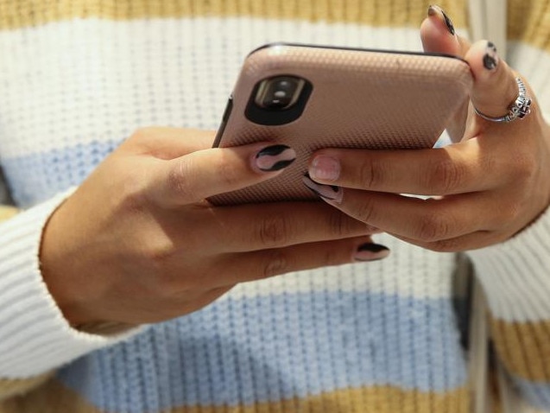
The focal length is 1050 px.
**Question:** Depth to the textured phone case near [344, 107], please.
**Answer:** Approximately 46.8 cm.

**Question:** What's the difference between how far the point at [123, 187] is and how far the camera lens near [279, 92] is from the camera?
**Answer:** Approximately 11.2 cm.

**Question:** How far is the ring on finger near [514, 107] from where the picture was taken?
**Answer:** Approximately 51.1 cm.

**Question:** Find the depth of the point at [350, 224].
**Answer:** Approximately 56.1 cm.

**Question:** Please identify which of the point at [401, 108] and the point at [3, 212] is nearest the camera.
**Answer:** The point at [401, 108].

**Question:** From the textured phone case near [344, 107], how far is the camera lens near [279, 92]?
**Answer:** Approximately 3.3 cm.

